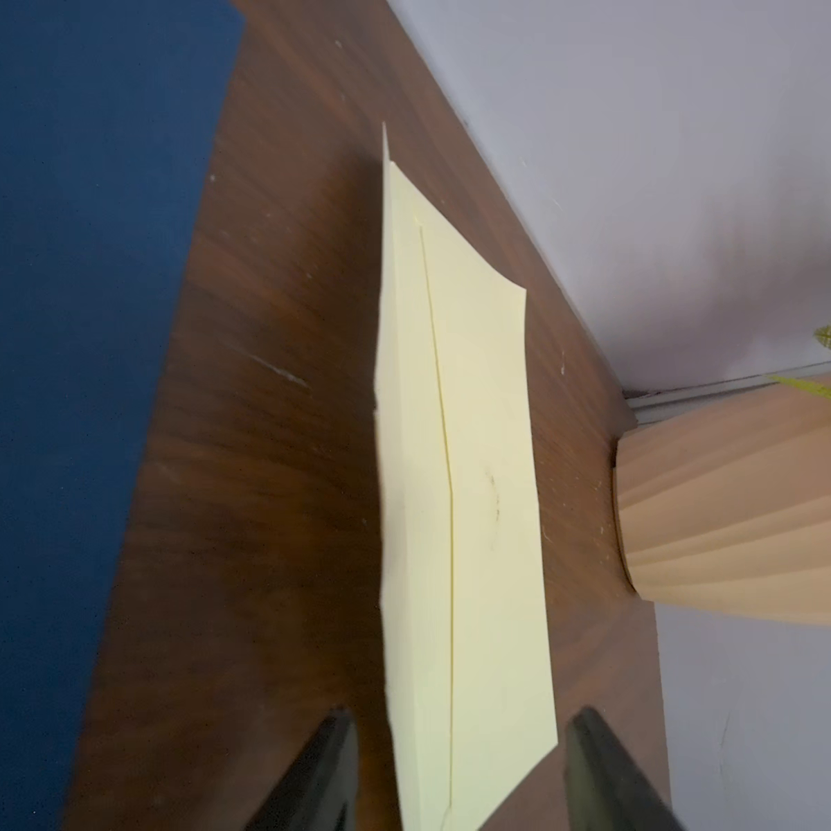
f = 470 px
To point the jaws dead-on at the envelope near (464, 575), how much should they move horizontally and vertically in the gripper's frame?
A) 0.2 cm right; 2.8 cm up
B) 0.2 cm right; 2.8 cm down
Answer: B
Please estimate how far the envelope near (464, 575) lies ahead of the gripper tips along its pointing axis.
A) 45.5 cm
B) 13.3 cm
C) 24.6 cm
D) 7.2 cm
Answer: D
